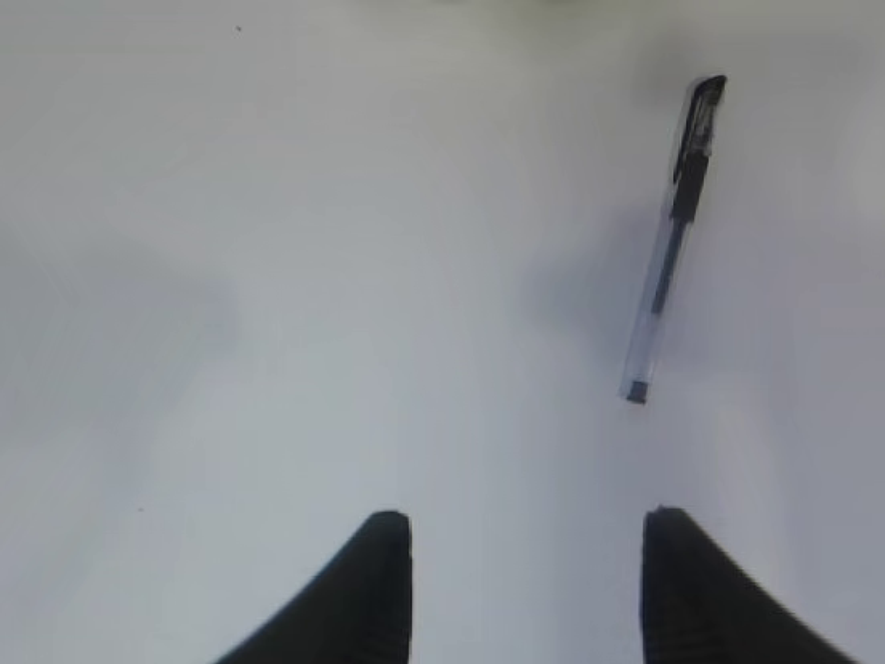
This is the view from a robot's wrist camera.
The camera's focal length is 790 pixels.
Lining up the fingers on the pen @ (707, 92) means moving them 8.2 centimeters right and 5.7 centimeters up.
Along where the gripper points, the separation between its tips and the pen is 26.8 centimeters.
